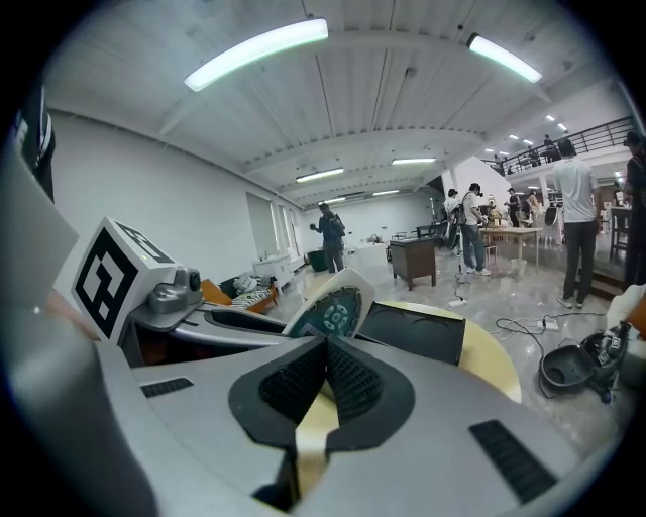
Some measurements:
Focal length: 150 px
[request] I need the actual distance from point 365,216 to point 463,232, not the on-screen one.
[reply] 301 cm.
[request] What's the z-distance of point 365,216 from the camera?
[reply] 483 cm.
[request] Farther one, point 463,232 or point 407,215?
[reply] Point 407,215.
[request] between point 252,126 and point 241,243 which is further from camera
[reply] Point 241,243.
